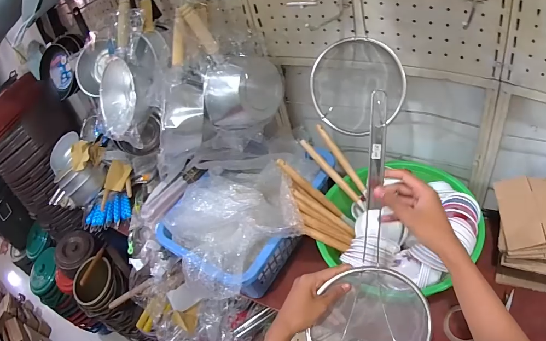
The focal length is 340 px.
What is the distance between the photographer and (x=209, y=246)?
0.683 meters

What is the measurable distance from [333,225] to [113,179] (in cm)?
79.9

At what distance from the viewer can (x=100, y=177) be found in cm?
106.6

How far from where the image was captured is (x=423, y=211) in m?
0.405

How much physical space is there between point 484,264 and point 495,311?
0.398m

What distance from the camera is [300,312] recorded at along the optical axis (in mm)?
448

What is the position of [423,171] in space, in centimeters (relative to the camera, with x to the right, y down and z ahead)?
(33.8, 0.0, 70.9)

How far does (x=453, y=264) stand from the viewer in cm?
37.3

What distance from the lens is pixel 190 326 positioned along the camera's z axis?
105.2cm

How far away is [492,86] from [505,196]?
22.2 centimetres

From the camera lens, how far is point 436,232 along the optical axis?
390 mm

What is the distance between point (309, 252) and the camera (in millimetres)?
797

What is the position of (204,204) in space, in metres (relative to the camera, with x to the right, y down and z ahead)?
(-0.146, 0.069, 0.699)

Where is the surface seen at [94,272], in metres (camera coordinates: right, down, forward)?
(-0.767, 0.388, 1.217)

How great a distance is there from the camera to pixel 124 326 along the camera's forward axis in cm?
129.0
